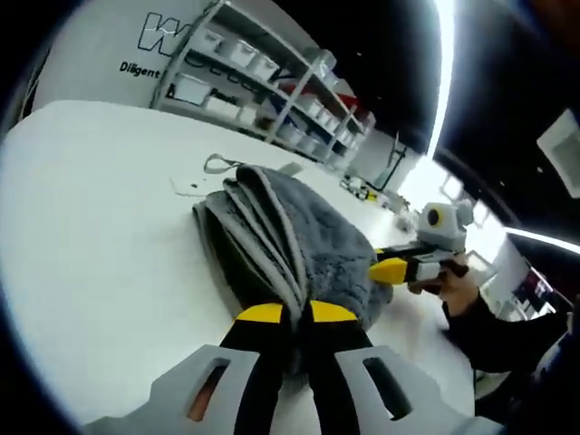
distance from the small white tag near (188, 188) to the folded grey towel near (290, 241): 0.20 metres
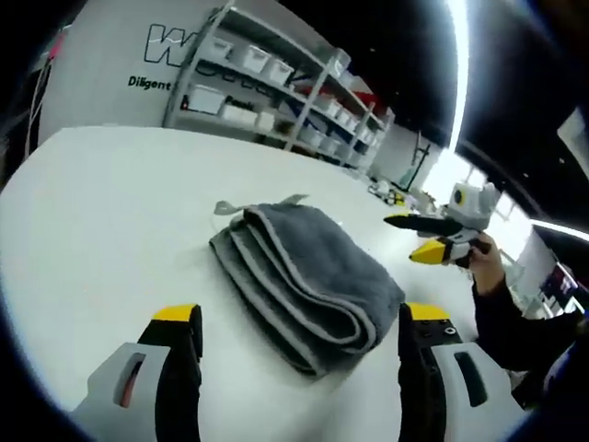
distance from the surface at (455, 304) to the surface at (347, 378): 0.43 metres
